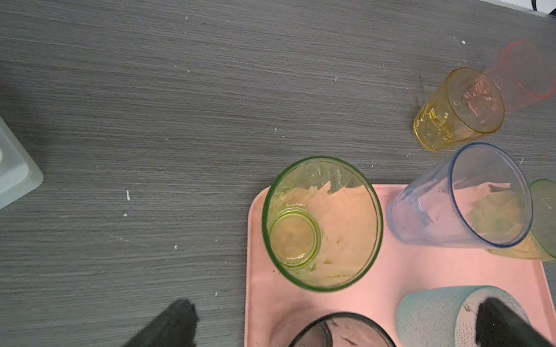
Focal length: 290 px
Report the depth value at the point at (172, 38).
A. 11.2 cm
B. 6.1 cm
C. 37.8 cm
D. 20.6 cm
C. 37.8 cm
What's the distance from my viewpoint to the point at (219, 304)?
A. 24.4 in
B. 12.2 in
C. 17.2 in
B. 12.2 in
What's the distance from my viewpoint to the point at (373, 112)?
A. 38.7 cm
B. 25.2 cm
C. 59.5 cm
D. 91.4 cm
A. 38.7 cm
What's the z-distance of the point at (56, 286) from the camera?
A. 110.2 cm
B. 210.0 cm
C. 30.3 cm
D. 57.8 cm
C. 30.3 cm
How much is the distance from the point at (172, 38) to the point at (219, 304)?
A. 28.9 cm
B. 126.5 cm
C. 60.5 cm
A. 28.9 cm
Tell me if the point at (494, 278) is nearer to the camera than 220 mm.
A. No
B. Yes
A. No
